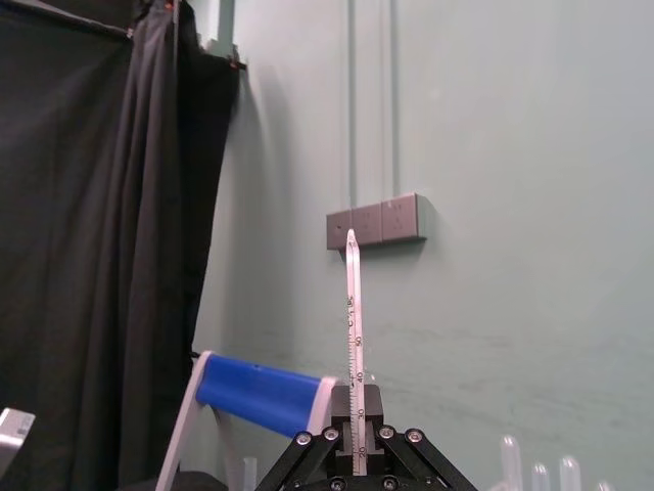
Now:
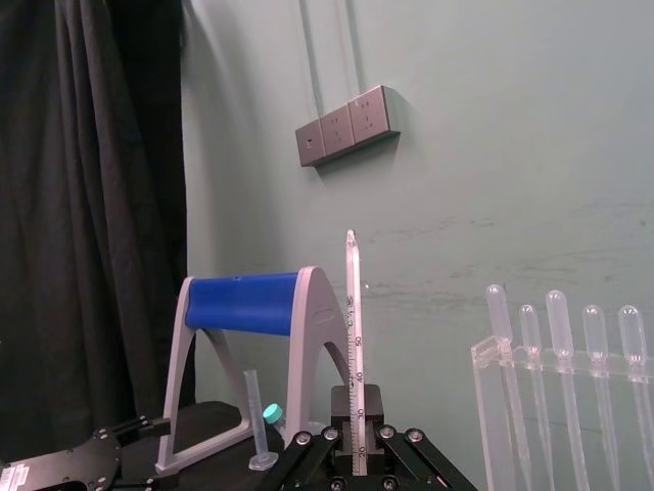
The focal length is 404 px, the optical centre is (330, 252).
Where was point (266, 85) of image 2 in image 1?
[305, 166]
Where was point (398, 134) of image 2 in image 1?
[424, 239]
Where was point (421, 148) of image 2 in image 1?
[445, 257]
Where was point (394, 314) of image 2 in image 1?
[397, 412]
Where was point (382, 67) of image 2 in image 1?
[418, 175]
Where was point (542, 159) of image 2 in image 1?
[560, 292]
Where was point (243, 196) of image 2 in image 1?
[264, 263]
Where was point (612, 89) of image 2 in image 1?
[631, 244]
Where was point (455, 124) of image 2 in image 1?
[480, 242]
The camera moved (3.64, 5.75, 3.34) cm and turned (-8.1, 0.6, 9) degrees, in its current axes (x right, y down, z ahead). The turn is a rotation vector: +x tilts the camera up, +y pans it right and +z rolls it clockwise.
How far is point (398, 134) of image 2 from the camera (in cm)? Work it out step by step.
In image 1: (424, 239)
Lens distortion: small
Without the rotation = (424, 239) rotated by (8.1, -0.6, -9) degrees = (413, 167)
Disparity in y = 167 - 134 = 33 px
Pixels from centre = 167 - 252 = -85 px
Depth = (focal length * move down - pixels from centre * move ahead) / disparity = (404 * 5.75 - (-85) * 3.34) / 33 = (2323 - (-283.9)) / 33 = 2606.9 / 33 = 79.0 cm
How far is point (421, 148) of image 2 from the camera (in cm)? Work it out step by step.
In image 1: (445, 257)
Lens distortion: small
Without the rotation = (445, 257) rotated by (8.1, -0.6, -9) degrees = (437, 182)
Disparity in y = 182 - 148 = 34 px
Pixels from centre = 182 - 252 = -70 px
Depth = (focal length * move down - pixels from centre * move ahead) / disparity = (404 * 5.75 - (-70) * 3.34) / 34 = (2323 - (-233.8)) / 34 = 2556.8 / 34 = 75.2 cm
